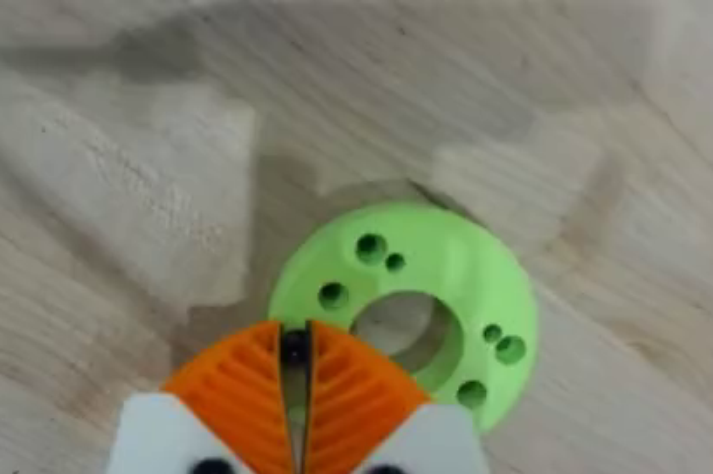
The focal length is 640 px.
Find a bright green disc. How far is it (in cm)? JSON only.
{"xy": [487, 297], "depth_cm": 20.0}
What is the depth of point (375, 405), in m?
0.163
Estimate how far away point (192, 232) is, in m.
0.211
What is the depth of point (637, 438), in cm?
24.2
